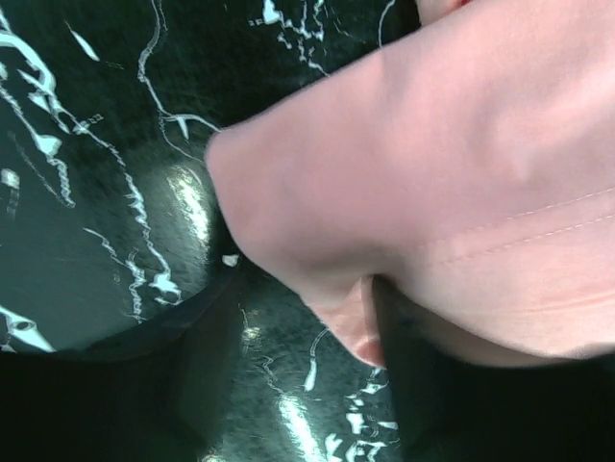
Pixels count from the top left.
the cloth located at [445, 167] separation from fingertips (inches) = 2.7
